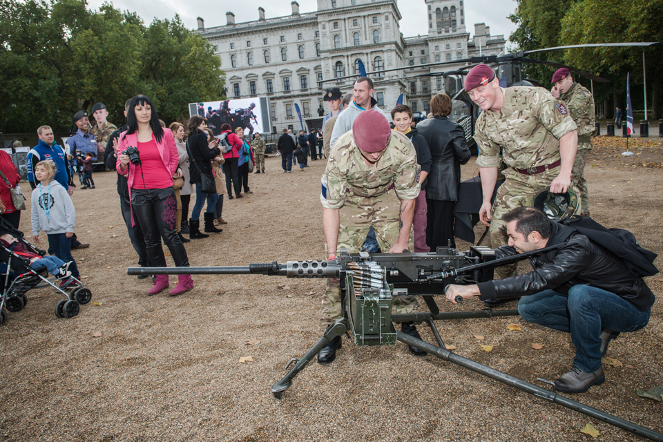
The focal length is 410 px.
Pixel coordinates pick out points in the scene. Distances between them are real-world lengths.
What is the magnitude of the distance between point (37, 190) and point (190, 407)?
4.16 metres

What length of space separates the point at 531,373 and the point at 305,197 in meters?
9.69

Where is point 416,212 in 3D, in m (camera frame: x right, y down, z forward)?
(1.05, -0.11, 5.09)

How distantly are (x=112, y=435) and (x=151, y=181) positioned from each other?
2.90 metres

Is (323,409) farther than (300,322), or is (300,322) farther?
(300,322)

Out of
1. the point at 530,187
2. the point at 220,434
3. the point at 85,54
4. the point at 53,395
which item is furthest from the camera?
the point at 85,54

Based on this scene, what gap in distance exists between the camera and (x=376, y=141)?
116 inches

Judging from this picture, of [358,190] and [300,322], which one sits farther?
[300,322]

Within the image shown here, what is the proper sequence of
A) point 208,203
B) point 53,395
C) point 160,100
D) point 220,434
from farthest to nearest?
point 160,100 → point 208,203 → point 53,395 → point 220,434

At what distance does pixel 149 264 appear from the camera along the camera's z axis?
5.32m

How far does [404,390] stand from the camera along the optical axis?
120 inches

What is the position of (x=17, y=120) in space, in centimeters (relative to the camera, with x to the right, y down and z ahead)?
(-2738, -877, 3600)

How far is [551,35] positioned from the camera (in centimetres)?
3588

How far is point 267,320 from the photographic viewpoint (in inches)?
173

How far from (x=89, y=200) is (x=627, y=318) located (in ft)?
53.6

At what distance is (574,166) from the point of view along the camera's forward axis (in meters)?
5.81

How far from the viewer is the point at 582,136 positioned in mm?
6801

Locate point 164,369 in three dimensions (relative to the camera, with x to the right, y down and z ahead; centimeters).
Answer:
(-143, 127, 352)

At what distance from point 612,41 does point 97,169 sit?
1338 inches

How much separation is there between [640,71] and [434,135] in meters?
32.0

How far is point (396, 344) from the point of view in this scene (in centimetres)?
375

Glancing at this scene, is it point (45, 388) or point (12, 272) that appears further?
point (12, 272)

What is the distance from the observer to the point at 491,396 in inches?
115
